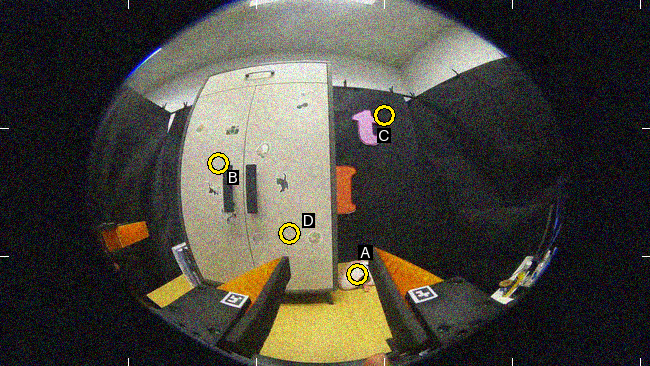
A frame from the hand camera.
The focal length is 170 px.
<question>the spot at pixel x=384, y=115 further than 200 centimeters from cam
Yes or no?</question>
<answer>no</answer>
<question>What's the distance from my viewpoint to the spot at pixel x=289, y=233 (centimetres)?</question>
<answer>47.1 centimeters</answer>
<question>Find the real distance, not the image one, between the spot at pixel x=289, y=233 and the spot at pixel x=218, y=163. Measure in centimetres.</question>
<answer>34.5 centimeters</answer>
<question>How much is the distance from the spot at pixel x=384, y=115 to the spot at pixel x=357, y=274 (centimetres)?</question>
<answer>130.3 centimeters</answer>
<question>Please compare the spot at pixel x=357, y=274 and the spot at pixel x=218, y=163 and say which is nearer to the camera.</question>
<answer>the spot at pixel x=218, y=163</answer>
